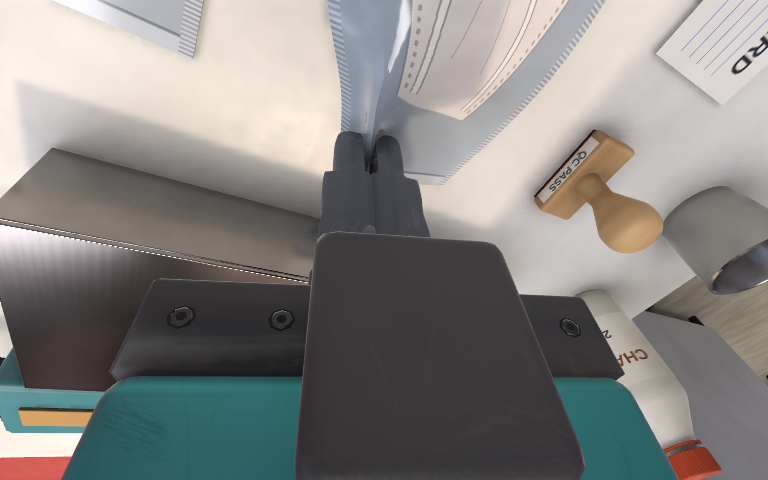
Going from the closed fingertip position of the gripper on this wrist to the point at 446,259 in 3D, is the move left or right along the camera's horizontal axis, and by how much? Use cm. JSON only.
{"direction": "right", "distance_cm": 1.8}

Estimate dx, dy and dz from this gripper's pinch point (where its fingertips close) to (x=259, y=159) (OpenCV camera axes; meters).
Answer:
(-0.065, -0.014, 0.056)

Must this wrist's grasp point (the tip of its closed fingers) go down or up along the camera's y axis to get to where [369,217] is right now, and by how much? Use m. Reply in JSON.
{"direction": "down", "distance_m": 0.027}

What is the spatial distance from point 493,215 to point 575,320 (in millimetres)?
200

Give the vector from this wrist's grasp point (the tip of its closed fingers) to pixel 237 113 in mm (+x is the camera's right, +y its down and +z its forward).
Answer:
(-70, -34, 36)

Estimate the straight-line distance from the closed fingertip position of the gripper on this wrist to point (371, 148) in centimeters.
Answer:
1.9

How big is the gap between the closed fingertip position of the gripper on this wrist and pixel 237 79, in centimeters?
8.4

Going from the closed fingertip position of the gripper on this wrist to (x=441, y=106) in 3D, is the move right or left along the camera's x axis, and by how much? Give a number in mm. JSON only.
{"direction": "right", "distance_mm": 32}

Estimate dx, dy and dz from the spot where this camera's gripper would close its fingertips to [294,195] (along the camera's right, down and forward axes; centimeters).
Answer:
(-5.0, 0.5, 7.7)

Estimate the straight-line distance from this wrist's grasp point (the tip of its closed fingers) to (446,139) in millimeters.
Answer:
44

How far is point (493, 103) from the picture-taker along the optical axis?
0.161 m

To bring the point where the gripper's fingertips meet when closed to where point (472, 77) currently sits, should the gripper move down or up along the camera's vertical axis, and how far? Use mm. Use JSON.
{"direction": "up", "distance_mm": 30}

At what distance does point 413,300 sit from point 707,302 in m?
3.126

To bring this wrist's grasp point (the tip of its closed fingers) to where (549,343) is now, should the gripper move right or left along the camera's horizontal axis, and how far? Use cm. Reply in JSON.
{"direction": "right", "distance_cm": 4.3}

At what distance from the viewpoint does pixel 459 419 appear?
39mm

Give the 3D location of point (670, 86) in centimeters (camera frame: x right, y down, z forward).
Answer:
(17.6, -9.4, 22.0)

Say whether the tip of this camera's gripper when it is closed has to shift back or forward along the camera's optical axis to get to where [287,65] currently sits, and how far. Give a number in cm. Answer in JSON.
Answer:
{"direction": "forward", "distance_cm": 2.4}

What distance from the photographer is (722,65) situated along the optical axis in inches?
8.37

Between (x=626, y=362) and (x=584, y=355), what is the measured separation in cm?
30.2

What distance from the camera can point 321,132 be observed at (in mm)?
205
